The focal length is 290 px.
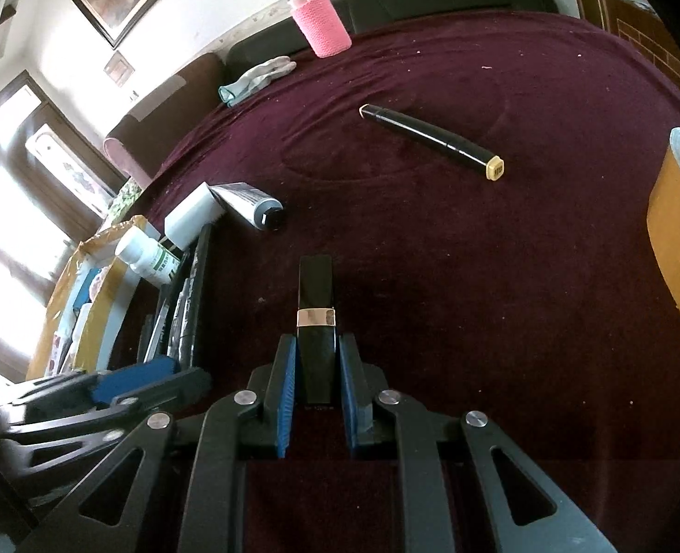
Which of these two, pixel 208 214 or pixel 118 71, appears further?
pixel 118 71

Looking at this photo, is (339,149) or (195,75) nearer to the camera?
(339,149)

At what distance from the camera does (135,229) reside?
180mm

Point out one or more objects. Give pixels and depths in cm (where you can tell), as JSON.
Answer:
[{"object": "deep maroon velvety cloth", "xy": [446, 253], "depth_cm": 12.8}, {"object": "coppery band", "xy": [314, 314]}, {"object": "brown tape roll", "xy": [675, 226]}, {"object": "whole pink knitted-sleeve bottle", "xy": [320, 22]}]

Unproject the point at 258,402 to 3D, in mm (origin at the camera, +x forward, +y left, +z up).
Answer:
(76, 24, -38)

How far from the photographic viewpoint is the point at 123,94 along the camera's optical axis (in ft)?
4.87

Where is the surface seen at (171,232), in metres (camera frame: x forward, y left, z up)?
(0.213, 0.144, 0.038)

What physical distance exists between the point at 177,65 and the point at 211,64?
0.43 metres

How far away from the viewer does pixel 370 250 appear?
147 mm

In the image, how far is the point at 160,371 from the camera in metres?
0.13

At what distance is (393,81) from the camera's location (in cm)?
25.1

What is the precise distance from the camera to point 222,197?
0.696 feet

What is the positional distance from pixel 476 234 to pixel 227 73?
5.867ft

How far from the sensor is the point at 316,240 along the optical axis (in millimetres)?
167

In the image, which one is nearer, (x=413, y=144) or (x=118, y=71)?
(x=413, y=144)

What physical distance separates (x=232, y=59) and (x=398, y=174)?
1687 mm

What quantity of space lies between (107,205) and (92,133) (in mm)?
805

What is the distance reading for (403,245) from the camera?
0.14m
